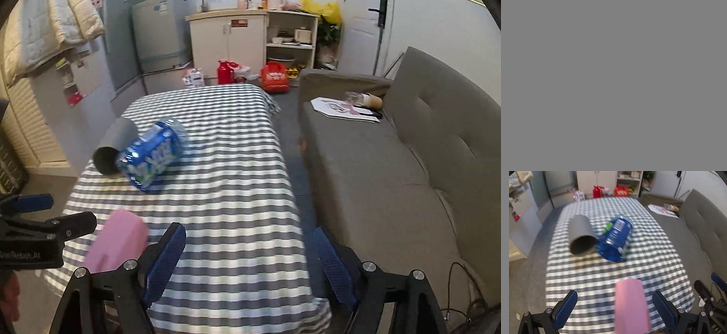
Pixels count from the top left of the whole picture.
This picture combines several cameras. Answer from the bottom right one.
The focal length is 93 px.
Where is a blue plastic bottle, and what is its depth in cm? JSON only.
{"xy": [615, 240], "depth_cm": 17.7}
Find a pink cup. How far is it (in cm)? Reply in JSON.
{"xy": [631, 306], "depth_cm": 13.2}
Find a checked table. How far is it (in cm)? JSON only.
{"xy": [656, 246], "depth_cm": 25.7}
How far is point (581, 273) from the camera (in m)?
0.21
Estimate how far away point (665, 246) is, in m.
0.26
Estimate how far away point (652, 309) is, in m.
0.18
